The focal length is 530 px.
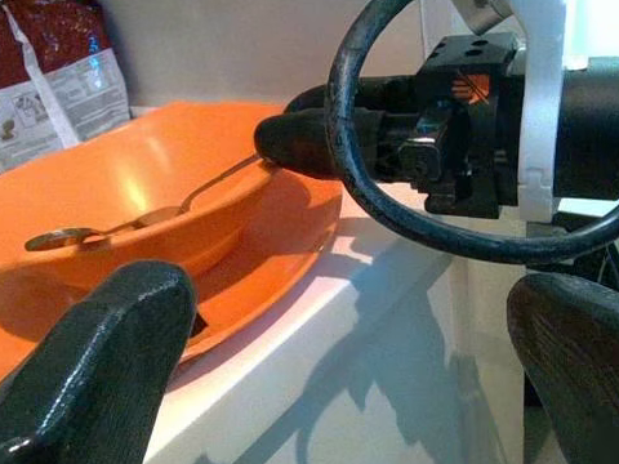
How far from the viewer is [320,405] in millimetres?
274

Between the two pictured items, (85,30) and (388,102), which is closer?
(388,102)

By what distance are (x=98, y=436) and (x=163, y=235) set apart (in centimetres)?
14.2

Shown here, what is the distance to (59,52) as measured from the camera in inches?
18.28

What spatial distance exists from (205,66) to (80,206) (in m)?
0.178

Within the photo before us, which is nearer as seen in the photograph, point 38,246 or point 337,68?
point 337,68

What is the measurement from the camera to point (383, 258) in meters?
0.273

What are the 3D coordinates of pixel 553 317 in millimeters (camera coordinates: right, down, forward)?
(41, 14, 87)

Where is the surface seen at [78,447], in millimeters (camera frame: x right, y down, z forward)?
(-28, 26, 61)

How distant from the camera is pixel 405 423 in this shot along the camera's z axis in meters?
0.360

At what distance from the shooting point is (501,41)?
167 millimetres

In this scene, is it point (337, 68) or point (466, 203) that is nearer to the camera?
point (337, 68)

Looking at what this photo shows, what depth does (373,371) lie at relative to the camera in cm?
31.0

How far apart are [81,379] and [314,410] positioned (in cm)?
22.3

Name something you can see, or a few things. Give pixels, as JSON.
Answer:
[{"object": "spoon", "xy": [98, 232]}]

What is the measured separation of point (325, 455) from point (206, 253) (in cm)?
13.5

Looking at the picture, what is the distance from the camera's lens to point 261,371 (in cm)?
21.9

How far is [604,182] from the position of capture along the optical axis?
0.154m
